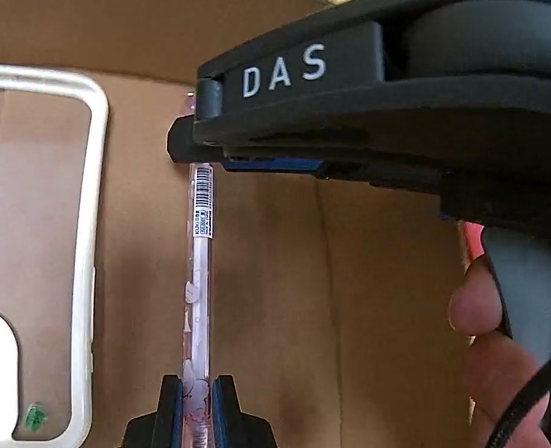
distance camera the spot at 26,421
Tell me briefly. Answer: Around 9.6cm.
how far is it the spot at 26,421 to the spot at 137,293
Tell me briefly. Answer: Best guess: 6.8cm.
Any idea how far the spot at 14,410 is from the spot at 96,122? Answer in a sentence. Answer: My estimate is 12.2cm.
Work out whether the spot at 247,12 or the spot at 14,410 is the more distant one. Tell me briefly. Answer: The spot at 247,12, I'd say.
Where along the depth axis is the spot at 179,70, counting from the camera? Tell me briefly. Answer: Estimated at 17.5cm.
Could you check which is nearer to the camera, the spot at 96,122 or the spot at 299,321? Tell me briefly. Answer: The spot at 96,122, by the look of it.
